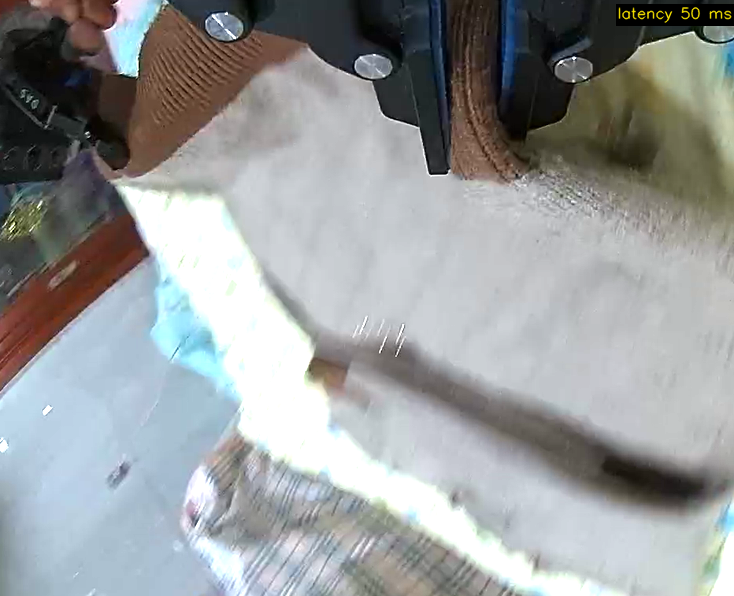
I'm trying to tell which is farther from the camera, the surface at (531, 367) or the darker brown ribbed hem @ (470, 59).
That's the surface at (531, 367).
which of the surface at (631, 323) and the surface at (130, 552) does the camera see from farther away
That's the surface at (130, 552).
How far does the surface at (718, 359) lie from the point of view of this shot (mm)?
It's roughly 180 millimetres from the lens.
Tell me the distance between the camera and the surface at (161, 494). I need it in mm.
1476 millimetres from the camera.
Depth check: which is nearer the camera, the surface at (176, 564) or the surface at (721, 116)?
That would be the surface at (721, 116).
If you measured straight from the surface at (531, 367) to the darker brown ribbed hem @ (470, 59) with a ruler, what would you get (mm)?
Estimated: 227 millimetres.
